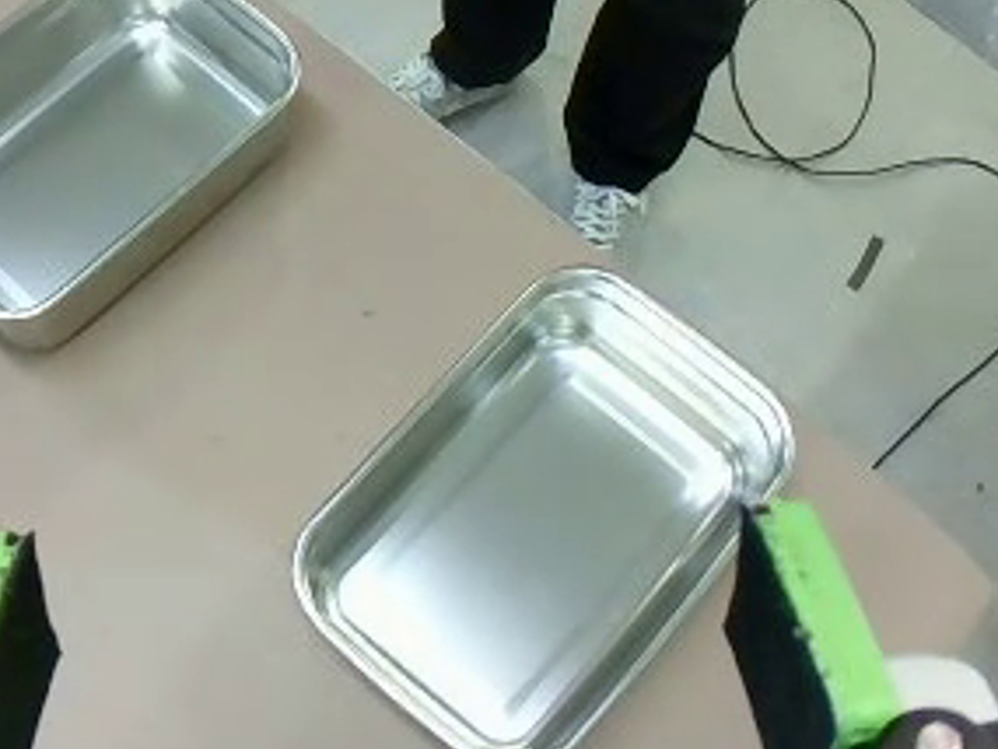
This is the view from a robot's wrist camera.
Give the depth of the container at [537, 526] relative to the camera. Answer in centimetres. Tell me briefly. Along the camera's viewing axis, the container at [537, 526] is 48.5 centimetres out.
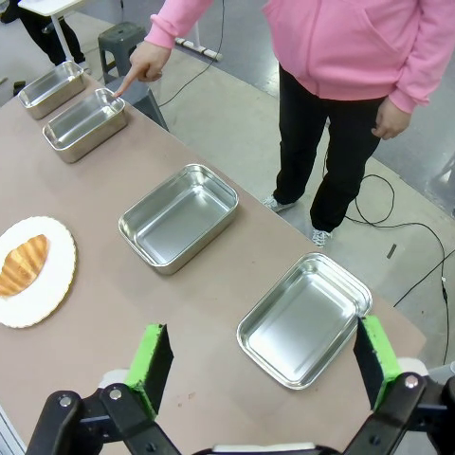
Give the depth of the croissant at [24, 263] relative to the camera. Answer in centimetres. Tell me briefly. Along the camera's viewing axis, the croissant at [24, 263] is 51.8 centimetres out.
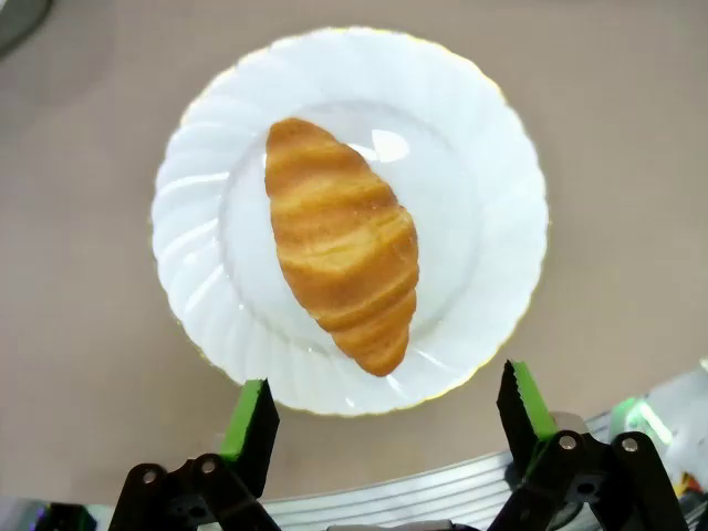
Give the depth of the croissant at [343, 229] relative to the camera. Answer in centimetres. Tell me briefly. Along the camera's viewing axis, the croissant at [343, 229] is 17.9 centimetres out.
